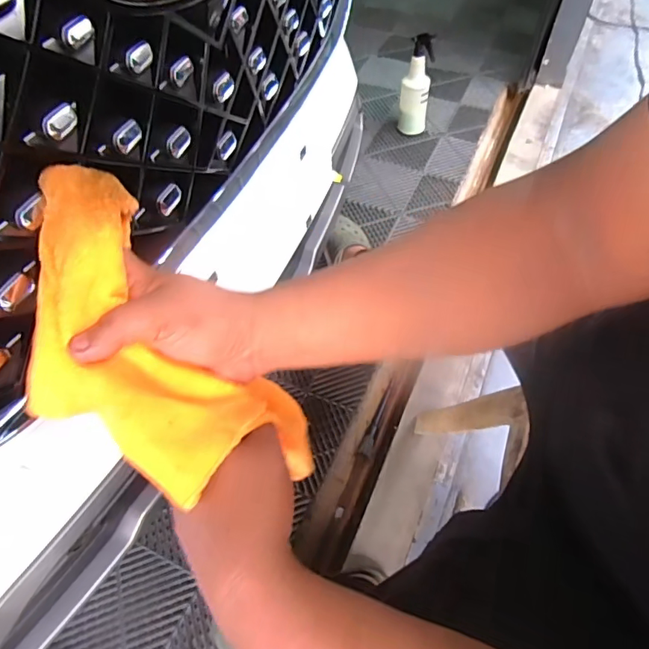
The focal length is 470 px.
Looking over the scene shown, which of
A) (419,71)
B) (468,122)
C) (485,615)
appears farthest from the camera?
(468,122)

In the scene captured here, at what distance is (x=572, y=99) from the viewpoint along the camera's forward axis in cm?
178.2

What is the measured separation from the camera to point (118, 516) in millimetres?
576

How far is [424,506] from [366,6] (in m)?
2.091

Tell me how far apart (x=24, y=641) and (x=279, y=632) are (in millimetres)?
447

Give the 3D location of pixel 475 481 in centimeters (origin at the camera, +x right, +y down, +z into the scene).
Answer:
(29.1, 30.3, 90.9)

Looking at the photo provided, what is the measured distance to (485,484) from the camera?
0.907 meters

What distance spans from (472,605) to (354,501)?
2.021 feet

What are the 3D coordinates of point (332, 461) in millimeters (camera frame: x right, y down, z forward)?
(15, 274, 945)

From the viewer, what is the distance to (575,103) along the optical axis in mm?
1766

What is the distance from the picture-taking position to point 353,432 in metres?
0.985

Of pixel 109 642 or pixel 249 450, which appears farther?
pixel 109 642

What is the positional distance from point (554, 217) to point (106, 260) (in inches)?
11.11

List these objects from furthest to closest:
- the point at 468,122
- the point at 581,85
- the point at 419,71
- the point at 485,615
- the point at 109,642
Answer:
the point at 581,85 > the point at 468,122 > the point at 419,71 > the point at 109,642 > the point at 485,615

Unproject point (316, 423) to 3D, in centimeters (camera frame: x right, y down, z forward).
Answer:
(-1.7, 20.6, 98.2)

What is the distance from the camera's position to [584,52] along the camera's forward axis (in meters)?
1.927

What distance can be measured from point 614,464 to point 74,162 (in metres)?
0.384

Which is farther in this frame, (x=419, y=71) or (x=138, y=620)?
(x=419, y=71)

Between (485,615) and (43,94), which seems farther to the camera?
(485,615)

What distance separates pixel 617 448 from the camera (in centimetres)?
28.4

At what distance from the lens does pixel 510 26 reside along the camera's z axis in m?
2.094

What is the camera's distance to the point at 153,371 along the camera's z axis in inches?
12.23

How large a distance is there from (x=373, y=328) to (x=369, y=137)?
56.17 inches
